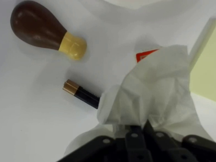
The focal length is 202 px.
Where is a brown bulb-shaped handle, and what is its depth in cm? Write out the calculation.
Pixel: (39, 25)
Edge pixels: (38, 46), (57, 19)
Span in pixels = sqrt((57 - 38)^2 + (46 - 19)^2) = 33 px
True span ≈ 3.6 cm
Distance from the camera = focal length * true span / span in pixels = 202 * 3.6 / 33 = 22.0 cm
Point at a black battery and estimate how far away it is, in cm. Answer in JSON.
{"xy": [85, 94], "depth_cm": 23.3}
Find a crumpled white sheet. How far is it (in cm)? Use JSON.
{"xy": [159, 93], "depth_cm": 14.9}
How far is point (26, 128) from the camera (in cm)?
26.9
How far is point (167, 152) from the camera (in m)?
0.104
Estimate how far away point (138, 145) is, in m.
0.116
